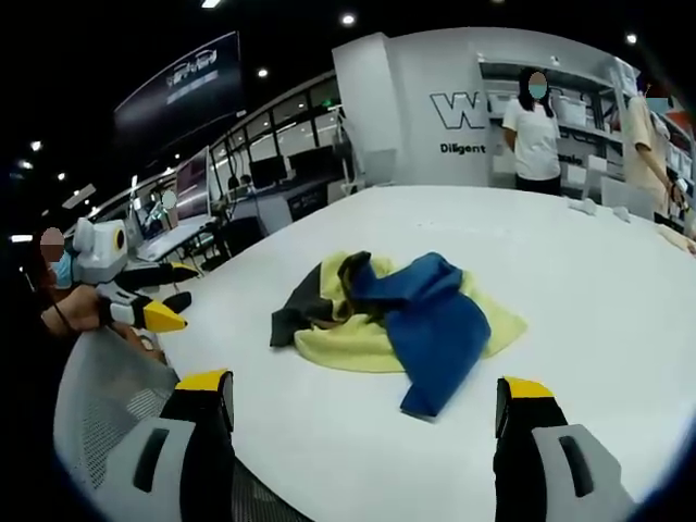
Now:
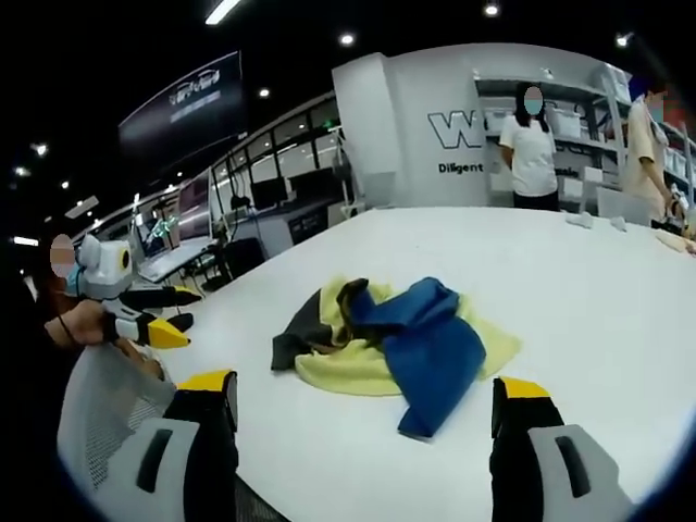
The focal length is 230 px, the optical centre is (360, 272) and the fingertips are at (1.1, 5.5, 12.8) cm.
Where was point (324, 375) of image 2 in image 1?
[325, 351]
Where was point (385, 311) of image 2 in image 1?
[388, 285]
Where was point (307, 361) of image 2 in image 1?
[307, 336]
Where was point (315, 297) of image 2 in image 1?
[316, 271]
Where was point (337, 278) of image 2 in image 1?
[338, 253]
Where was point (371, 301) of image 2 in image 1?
[373, 275]
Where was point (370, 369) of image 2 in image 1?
[372, 344]
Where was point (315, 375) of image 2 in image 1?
[316, 351]
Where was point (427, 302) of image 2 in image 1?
[431, 278]
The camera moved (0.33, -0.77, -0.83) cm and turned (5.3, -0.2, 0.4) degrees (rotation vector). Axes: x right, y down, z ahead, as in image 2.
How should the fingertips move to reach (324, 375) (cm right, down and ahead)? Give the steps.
Match in image 1: (325, 351)
Lens distortion: small
Without the rotation = (325, 351) rotated by (-5.3, 0.2, -0.4) degrees = (325, 376)
Disparity in x = 325 - 324 = 1 px, too small to triangulate
Depth by eye ≈ 25.2 cm
Right of the camera ≈ -4.3 cm
Down from the camera ≈ 12.3 cm
Offset = (right, down, depth) - fingertips = (-4.3, 12.3, 25.2) - (1.1, 5.5, 12.8) = (-5.4, 6.8, 12.4) cm
Would the fingertips close on that exact spot? no
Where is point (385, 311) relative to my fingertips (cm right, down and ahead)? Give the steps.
Match in image 1: (388, 285)
Lens distortion: small
Without the rotation = (388, 285) rotated by (-5.3, 0.2, -0.4) degrees = (389, 306)
Disparity in y = 306 - 311 = -5 px, too small to triangulate
Depth by eye ≈ 29.4 cm
Right of the camera = (x - centre x) × depth / focal length = (385 - 360) × 29.4 / 230 = 3.2 cm
Down from the camera = (y - centre y) × depth / focal length = (311 - 272) × 29.4 / 230 = 5.0 cm
Offset = (right, down, depth) - fingertips = (3.2, 5.0, 29.4) - (1.1, 5.5, 12.8) = (2.1, -0.5, 16.6) cm
Would the fingertips close on that exact spot? no
